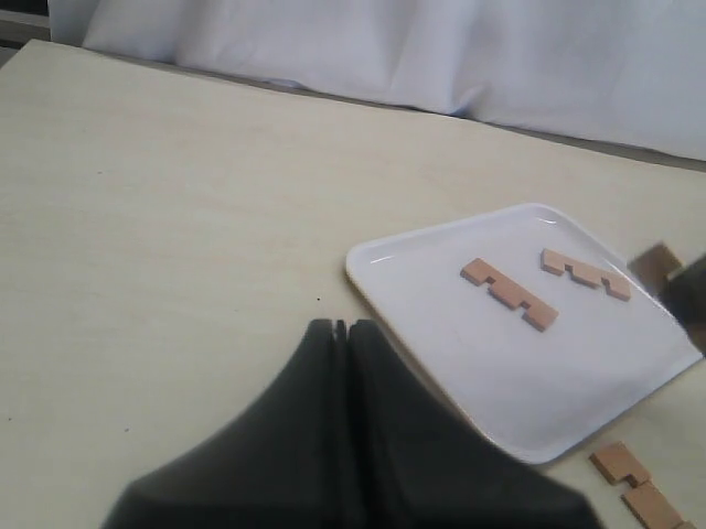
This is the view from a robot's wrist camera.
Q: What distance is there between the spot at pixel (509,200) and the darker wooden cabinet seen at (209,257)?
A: I can't spot any darker wooden cabinet.
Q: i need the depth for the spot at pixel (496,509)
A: around 2.1 inches
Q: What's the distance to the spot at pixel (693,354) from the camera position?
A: around 16.0 inches
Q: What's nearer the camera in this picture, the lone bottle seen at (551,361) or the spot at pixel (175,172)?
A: This photo doesn't show any lone bottle.
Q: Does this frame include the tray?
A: yes
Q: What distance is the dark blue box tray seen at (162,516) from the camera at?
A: There isn't a dark blue box tray in this view.
